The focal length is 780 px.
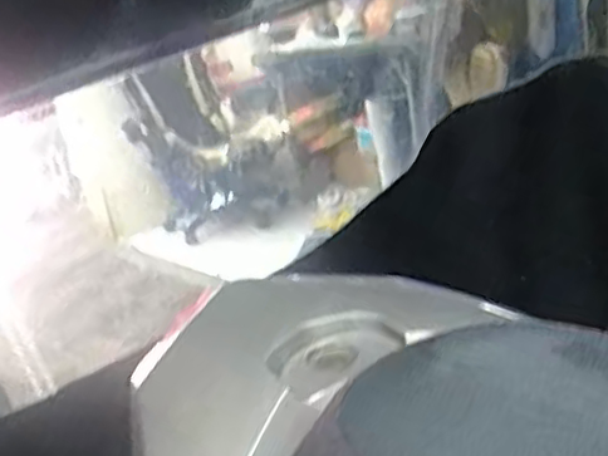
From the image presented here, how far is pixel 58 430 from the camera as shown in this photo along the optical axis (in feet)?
3.199

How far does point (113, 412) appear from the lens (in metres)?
0.973

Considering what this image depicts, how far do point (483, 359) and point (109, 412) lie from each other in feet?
2.468

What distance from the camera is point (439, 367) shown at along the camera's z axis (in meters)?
0.309

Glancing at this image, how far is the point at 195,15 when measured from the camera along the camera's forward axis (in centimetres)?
94.7

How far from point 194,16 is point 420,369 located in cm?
71.8

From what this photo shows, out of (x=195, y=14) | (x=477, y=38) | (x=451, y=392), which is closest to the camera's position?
(x=451, y=392)

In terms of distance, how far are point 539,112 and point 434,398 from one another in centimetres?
103.2

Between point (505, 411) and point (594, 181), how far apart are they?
1.063 metres

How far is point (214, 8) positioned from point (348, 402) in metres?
0.728

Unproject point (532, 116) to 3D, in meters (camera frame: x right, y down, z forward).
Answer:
(0.372, -0.184, 1.252)

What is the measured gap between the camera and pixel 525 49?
155.4 centimetres

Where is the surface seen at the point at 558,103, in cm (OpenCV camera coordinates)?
(41.6, -20.5, 125.0)

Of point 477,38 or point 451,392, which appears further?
point 477,38

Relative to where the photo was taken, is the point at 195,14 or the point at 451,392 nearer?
the point at 451,392

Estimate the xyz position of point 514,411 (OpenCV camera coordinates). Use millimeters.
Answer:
(77, 67, 276)

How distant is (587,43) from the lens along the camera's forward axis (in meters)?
2.323

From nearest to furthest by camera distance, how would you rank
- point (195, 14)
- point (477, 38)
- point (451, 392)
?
point (451, 392)
point (195, 14)
point (477, 38)

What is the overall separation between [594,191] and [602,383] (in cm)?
104.4

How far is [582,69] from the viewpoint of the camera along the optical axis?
1260mm

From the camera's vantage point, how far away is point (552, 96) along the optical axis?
125.5 cm

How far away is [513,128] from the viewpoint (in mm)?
1272
